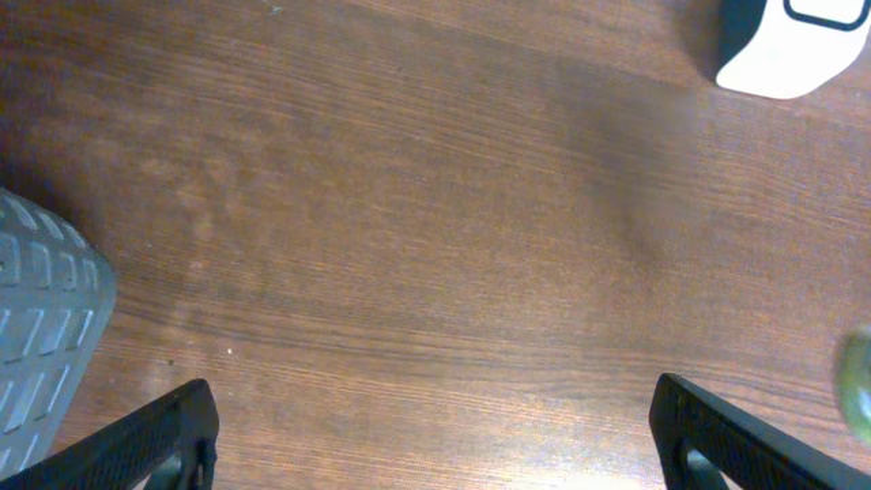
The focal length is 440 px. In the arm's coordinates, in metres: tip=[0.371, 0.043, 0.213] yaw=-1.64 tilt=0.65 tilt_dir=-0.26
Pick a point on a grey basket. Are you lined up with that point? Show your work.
Grey basket: pixel (59, 287)
Where the gripper would land if it went straight down: (389, 349)
Offset right in the picture ≈ -0.165 m
Offset up in the picture ≈ 0.034 m
Picture right, in the arm's axes = (cos(yaw), sin(yaw)) = (cos(-1.64), sin(-1.64)) = (-0.069, -0.998)
Picture up, in the arm's axes = (-sin(yaw), cos(yaw)) = (0.998, -0.069)
Move = offset right × picture right + offset up × picture up = -0.165 × (-0.069, -0.998) + 0.034 × (0.998, -0.069) = (0.045, 0.162) m
Target = tip + move = (0.371, 0.043) + (0.045, 0.162) = (0.416, 0.205) m
Length of the move = √(0.045² + 0.162²) = 0.168 m
Lined up (within 0.02 m)? 0.168 ≥ 0.02, so no
